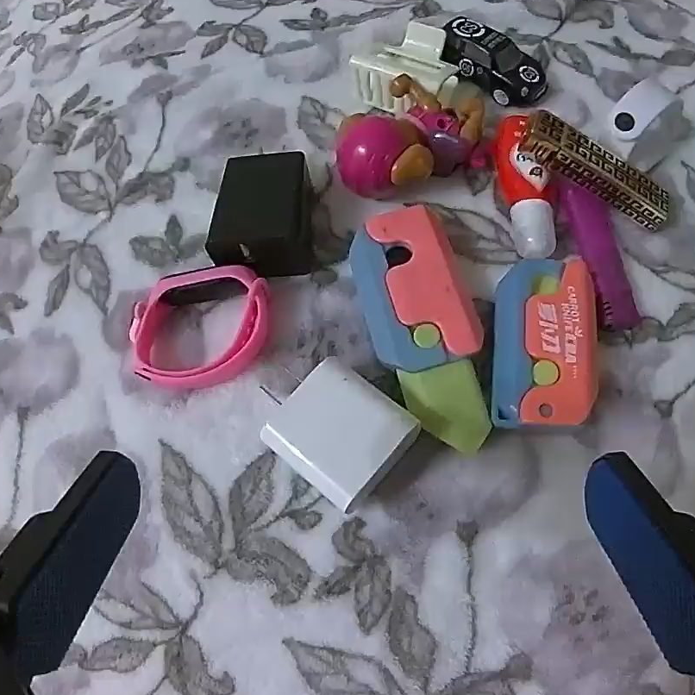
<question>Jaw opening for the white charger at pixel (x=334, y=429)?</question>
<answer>About 4.4 centimeters</answer>
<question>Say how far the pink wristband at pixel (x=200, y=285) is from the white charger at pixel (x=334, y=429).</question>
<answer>About 9.1 centimeters</answer>
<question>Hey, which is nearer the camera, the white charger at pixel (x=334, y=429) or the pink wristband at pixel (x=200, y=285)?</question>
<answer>The white charger</answer>
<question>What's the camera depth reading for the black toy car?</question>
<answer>About 26.1 centimeters</answer>
